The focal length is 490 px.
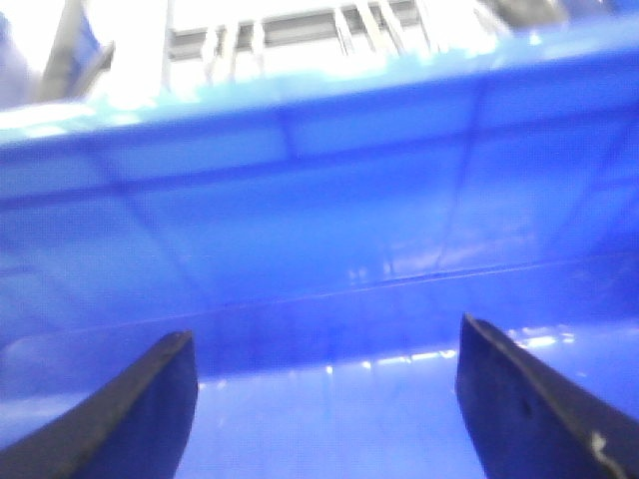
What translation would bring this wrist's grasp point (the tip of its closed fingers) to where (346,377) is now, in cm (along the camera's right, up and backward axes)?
(1.4, -5.3, -16.5)

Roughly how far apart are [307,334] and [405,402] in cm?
6.8

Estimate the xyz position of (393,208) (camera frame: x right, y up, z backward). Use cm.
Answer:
(3.7, 1.0, -23.4)

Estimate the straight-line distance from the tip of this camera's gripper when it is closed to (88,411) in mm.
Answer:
54

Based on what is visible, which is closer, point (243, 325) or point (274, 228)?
point (274, 228)

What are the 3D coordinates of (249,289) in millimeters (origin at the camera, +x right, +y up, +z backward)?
(-39, -36, -287)

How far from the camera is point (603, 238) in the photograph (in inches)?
11.08

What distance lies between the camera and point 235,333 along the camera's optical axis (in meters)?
0.30

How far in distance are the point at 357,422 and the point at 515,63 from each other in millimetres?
194

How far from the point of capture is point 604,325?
284 mm

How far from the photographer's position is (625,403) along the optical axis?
0.26m

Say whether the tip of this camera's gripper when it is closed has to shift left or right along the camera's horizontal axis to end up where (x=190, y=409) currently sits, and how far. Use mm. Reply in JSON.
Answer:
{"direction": "left", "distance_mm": 31}

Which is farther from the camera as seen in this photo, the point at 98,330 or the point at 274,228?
the point at 98,330

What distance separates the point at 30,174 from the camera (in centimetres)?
19.1

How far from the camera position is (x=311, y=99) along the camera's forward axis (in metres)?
0.18

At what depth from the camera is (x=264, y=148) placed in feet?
0.63

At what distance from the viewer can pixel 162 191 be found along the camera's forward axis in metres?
0.21

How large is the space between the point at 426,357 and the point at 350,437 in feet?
0.20

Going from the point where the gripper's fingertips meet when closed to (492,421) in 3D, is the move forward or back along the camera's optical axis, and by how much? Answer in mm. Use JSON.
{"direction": "back", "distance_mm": 20}

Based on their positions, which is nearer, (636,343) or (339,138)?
(339,138)

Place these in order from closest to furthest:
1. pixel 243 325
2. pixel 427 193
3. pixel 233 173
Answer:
pixel 233 173
pixel 427 193
pixel 243 325

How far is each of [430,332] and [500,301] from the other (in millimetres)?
47

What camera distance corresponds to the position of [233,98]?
0.18m

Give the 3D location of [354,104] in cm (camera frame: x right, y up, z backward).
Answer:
(1.4, 4.5, -17.9)

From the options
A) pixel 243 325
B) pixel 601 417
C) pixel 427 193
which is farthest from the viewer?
pixel 243 325

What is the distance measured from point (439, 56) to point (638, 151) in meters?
0.11

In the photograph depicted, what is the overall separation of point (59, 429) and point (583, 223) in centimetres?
26.5
